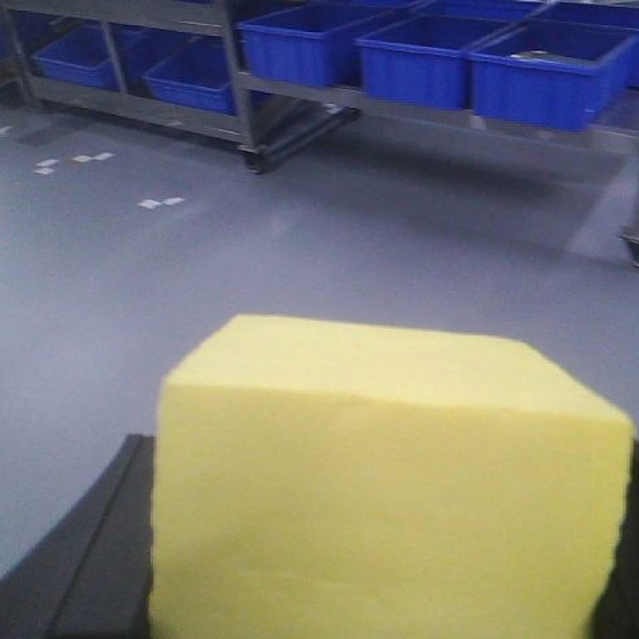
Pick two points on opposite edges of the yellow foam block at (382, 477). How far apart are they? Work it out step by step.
Real size ≈ 6.0 cm
Edges: (155, 477), (629, 477)
Size in the image = 629 - 155 = 474 px
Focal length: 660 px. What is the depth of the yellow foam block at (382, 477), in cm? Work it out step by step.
Depth = focal length · real size / size in the image = 660 · 6.0 / 474 = 8.4 cm
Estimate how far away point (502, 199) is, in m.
2.253
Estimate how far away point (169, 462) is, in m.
0.081
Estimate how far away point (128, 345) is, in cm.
171.9
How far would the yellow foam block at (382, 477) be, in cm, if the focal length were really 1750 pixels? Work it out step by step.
Depth = focal length · real size / size in the image = 1750 · 6.0 / 474 = 22.2 cm
